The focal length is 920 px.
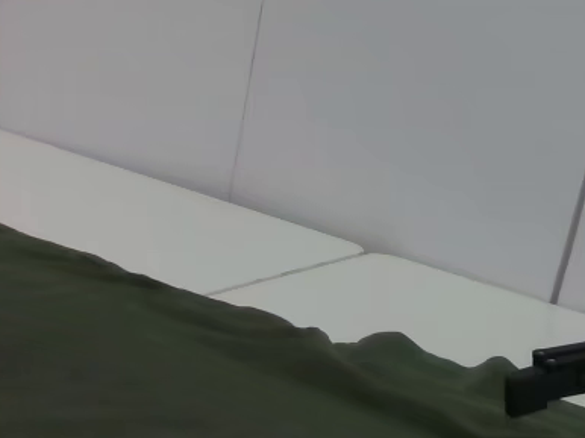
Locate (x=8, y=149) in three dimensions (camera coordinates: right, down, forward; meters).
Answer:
(-0.329, -0.081, 1.074)

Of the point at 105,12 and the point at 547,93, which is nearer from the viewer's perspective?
the point at 547,93

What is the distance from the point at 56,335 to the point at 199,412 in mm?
120

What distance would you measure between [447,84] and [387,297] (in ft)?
0.773

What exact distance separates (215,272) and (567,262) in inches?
13.02

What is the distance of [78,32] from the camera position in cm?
111.1

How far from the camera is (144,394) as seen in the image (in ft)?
1.645

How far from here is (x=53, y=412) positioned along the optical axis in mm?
461

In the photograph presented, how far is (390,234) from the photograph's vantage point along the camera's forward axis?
37.13 inches

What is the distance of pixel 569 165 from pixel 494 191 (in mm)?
73

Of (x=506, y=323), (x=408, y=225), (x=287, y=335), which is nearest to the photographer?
(x=287, y=335)

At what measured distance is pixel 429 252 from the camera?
924 mm

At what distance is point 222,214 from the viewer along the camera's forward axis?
966 millimetres

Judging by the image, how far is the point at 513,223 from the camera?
87.8 cm

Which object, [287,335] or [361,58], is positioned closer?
[287,335]

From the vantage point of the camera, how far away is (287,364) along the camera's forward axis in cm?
57.6

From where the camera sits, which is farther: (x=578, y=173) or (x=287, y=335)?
(x=578, y=173)

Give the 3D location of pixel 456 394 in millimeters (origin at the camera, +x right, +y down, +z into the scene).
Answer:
(102, 110, 575)

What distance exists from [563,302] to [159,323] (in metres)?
0.422

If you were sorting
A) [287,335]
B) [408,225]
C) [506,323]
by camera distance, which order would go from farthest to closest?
[408,225]
[506,323]
[287,335]

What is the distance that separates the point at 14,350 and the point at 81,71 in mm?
650

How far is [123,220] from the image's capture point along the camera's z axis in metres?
0.868

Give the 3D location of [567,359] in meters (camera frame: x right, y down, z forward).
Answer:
(0.135, 0.069, 0.454)
